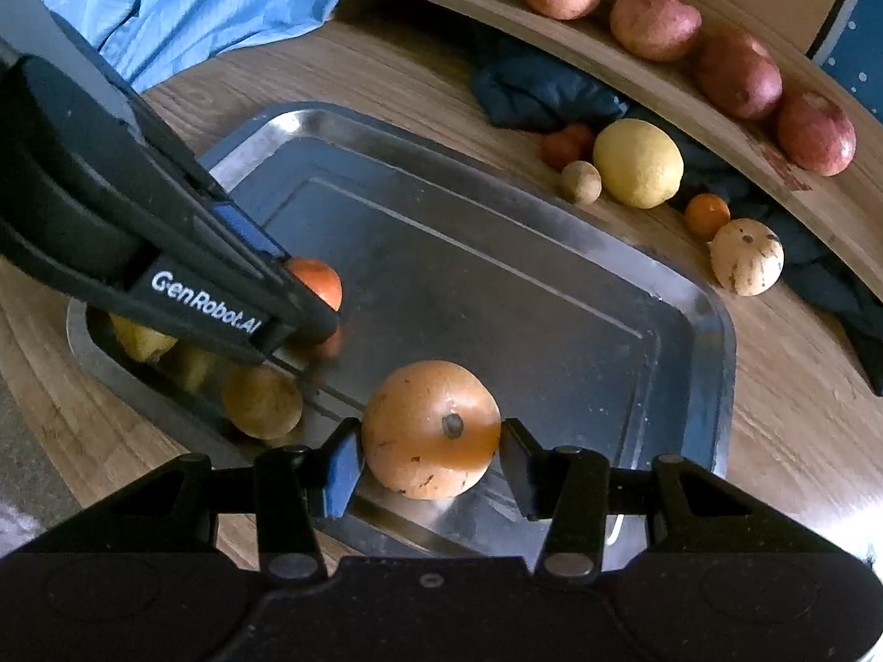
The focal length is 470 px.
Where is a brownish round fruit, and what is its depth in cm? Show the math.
Location: (431, 421)
Edges: (431, 360), (431, 499)
Size in the image = 499 − 360 = 139 px
Real size ≈ 4.2 cm
Depth = focal length × real size ÷ size in the image = 470 × 4.2 ÷ 139 = 14.2 cm
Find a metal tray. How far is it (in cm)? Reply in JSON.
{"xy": [588, 341], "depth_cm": 22.1}
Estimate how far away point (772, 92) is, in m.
0.231
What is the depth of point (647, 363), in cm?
22.1
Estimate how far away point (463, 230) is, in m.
0.245
